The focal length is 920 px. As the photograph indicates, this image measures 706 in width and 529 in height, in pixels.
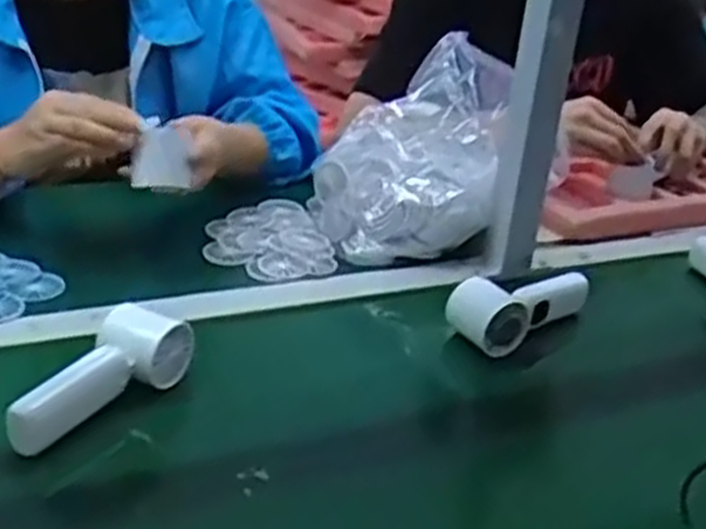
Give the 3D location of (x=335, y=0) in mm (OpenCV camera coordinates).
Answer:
(-35, -521, 1814)

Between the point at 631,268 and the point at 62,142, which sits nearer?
the point at 62,142

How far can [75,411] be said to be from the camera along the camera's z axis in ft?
2.15

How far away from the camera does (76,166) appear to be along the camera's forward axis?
3.538ft

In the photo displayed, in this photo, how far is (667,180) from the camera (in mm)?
1169

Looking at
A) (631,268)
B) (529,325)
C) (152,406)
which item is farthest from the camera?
(631,268)

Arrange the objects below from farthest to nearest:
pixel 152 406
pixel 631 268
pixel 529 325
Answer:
pixel 631 268, pixel 529 325, pixel 152 406

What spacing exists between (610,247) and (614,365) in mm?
134

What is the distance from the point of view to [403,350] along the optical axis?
3.228 feet

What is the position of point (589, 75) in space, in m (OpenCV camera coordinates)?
(0.354, -0.283, 1.369)

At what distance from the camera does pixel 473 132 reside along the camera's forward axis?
0.96 meters

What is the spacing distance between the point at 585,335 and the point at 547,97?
32.5 cm

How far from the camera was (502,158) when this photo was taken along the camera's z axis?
2.981 feet

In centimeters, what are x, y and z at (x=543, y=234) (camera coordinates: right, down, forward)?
(22.2, -3.5, 106.2)

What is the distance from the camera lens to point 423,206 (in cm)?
93.0

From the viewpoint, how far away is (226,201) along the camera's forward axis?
1.06 metres

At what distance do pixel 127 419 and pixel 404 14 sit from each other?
758 mm

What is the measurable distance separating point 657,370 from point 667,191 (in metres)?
0.27

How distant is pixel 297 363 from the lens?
2.938 feet

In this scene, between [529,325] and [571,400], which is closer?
[529,325]

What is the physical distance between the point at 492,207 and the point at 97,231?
476 mm

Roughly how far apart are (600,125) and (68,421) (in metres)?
0.69
